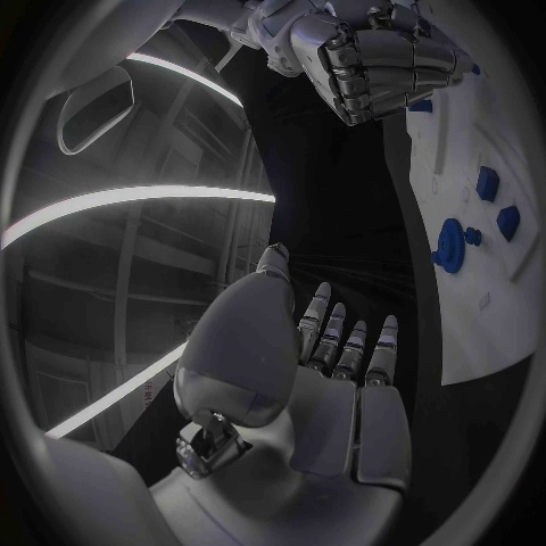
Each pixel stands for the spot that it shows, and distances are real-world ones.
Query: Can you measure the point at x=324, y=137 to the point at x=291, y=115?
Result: The distance separating the point at x=324, y=137 and the point at x=291, y=115 is roughly 32.9cm.
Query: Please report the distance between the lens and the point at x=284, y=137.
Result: The depth of the point at x=284, y=137 is 123.5cm.
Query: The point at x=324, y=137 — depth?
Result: The camera is separated from the point at x=324, y=137 by 105.3cm.
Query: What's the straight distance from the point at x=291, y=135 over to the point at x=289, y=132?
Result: The estimated distance from the point at x=289, y=132 to the point at x=291, y=135 is 3.3cm.
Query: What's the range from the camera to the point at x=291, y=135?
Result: Seen from the camera, the point at x=291, y=135 lies at a depth of 119.6cm.
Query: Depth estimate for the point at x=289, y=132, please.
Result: From the lens, the point at x=289, y=132 is about 118.4cm away.
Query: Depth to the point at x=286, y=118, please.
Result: The range from the camera to the point at x=286, y=118 is 110.9cm.
